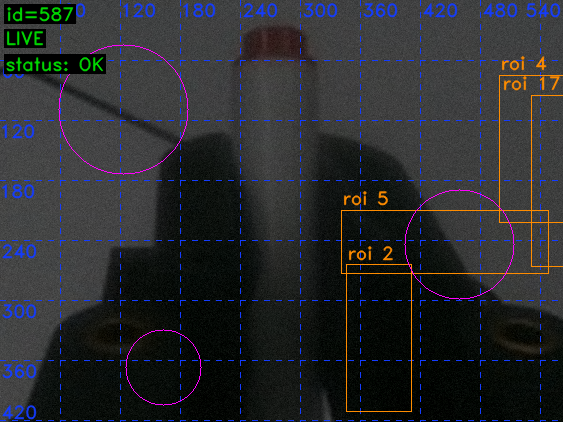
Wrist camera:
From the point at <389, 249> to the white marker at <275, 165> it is 2.0 cm.
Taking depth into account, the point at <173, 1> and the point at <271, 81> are 25.2 cm apart.
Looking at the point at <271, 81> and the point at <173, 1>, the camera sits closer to the point at <271, 81>.
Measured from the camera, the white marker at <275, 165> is 9.4 cm away.
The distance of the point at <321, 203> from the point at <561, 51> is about 23.1 cm.
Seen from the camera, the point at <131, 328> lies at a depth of 7.2 cm.
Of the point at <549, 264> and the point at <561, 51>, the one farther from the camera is the point at <561, 51>.
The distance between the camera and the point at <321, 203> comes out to 9.6 cm.
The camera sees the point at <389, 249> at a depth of 8.0 cm.
